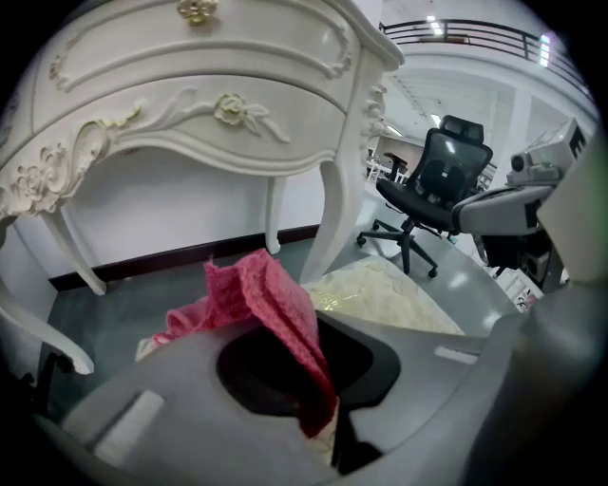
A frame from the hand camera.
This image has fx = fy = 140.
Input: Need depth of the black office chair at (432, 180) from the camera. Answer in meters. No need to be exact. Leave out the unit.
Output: 0.84
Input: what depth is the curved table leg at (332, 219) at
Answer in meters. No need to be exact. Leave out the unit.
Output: 0.29
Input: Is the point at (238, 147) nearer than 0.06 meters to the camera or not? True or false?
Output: false
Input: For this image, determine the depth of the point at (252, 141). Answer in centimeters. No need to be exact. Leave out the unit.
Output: 12
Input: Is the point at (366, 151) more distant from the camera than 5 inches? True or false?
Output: true
